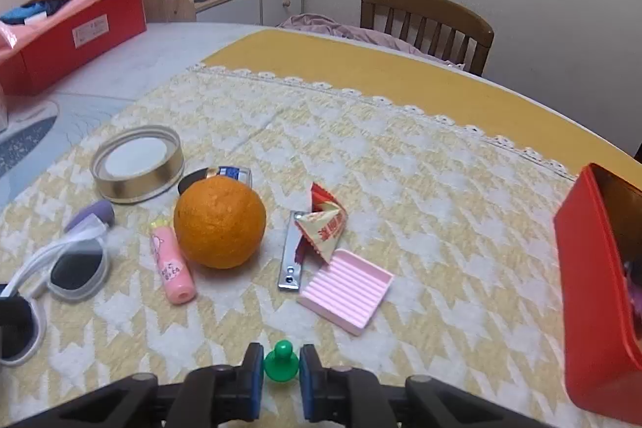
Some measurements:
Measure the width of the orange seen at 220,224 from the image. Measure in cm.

5.1

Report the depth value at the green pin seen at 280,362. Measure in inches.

5.7

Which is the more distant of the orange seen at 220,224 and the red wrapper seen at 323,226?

red wrapper

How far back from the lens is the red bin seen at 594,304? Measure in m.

0.162

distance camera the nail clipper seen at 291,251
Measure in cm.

22.7

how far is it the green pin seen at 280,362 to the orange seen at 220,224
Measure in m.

0.080

